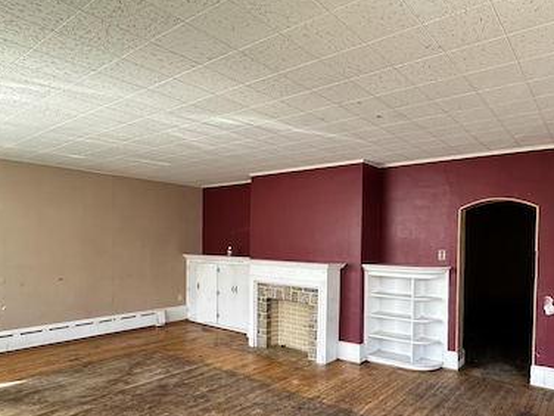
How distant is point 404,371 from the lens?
180 inches

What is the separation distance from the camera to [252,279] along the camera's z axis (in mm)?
6115

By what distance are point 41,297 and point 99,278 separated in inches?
34.0

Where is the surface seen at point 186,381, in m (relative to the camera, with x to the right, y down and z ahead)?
(-1.05, 2.13, 4.56)

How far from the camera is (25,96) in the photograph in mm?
3782

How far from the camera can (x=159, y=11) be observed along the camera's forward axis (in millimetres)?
2216

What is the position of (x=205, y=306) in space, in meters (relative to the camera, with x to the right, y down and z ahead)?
(-1.37, 2.06, 7.80)

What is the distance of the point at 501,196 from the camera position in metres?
4.38

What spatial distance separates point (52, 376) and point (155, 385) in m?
1.44

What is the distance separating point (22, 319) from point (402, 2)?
705cm

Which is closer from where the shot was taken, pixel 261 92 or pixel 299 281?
pixel 261 92

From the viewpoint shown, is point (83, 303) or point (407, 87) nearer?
point (407, 87)

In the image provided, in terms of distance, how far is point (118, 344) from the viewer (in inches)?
256

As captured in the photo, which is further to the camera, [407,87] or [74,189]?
[74,189]

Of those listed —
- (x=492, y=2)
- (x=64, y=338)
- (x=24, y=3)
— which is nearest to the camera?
(x=492, y=2)

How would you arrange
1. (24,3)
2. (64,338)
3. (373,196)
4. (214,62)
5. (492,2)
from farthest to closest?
(64,338) > (373,196) > (214,62) > (24,3) > (492,2)

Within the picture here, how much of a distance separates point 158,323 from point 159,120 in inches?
196

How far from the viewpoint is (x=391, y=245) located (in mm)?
5396

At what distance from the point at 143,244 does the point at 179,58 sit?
578 centimetres

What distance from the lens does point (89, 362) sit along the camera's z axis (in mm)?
5565

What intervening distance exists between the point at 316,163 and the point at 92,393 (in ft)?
13.1

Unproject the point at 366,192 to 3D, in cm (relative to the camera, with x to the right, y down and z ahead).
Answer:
(134, -20, 529)

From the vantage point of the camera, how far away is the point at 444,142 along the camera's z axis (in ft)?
13.8
